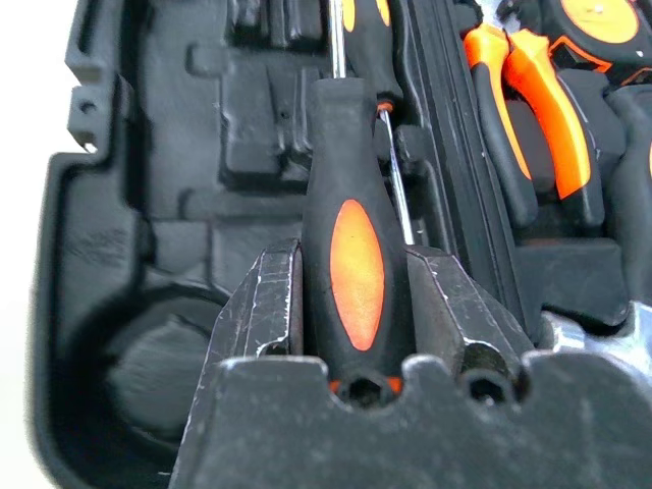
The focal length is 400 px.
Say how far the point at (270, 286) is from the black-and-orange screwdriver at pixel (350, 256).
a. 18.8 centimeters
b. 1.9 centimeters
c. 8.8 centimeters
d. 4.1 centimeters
b
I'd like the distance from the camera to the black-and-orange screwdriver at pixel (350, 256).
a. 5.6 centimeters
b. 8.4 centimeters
b
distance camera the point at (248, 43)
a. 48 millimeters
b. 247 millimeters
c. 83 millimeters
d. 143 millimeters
d
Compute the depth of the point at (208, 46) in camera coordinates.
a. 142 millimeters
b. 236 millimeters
a
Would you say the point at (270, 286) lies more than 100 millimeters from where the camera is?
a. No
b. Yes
a
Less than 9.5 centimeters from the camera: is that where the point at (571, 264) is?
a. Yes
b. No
b
